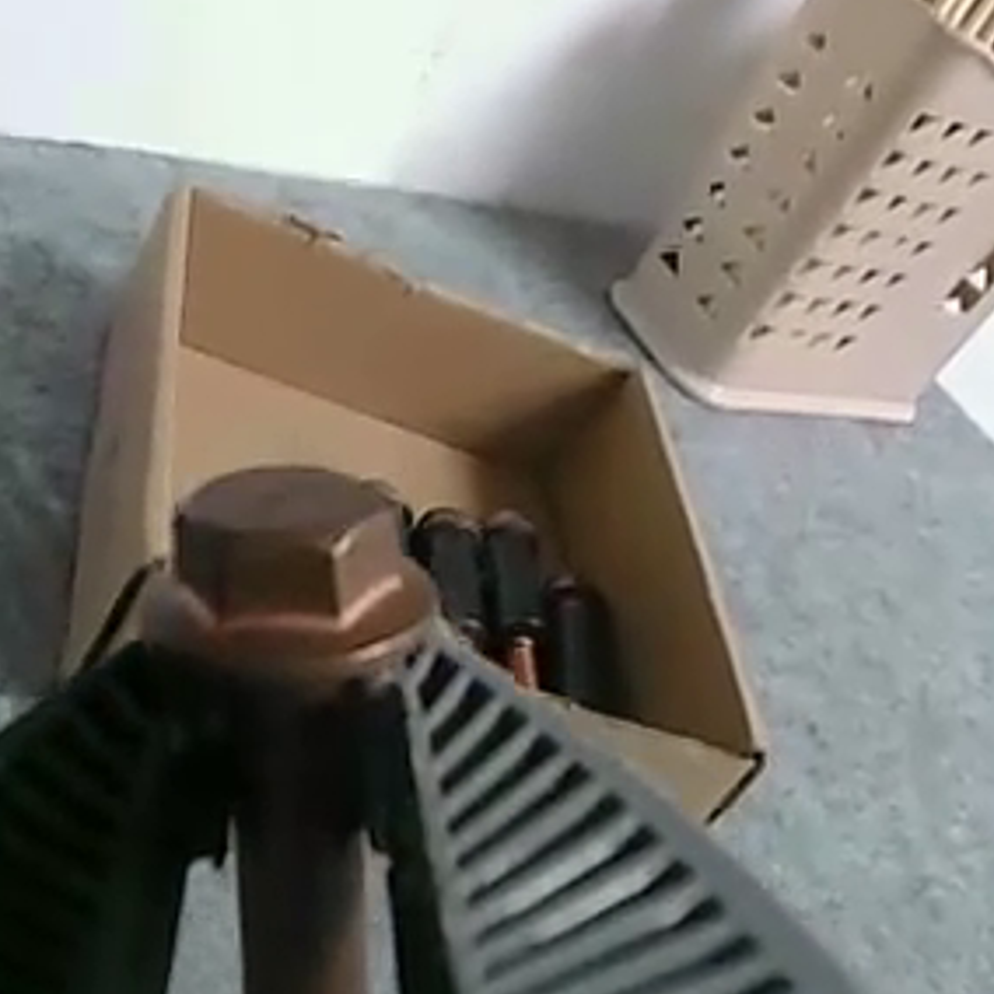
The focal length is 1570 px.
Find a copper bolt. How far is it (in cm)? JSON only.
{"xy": [295, 589], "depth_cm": 10.8}
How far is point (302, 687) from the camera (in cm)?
10.8
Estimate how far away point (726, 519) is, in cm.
53.3
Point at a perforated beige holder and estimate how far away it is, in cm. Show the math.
Location: (887, 180)
Edge pixels: (755, 406), (991, 50)
Size in pixels = √((991 − 755)² + (406 − 50)²) = 427 px
Real size ≈ 15.5 cm
Distance from the camera = focal length × real size ÷ size in pixels = 1570 × 15.5 ÷ 427 = 57.0 cm
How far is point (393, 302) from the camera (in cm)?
45.1
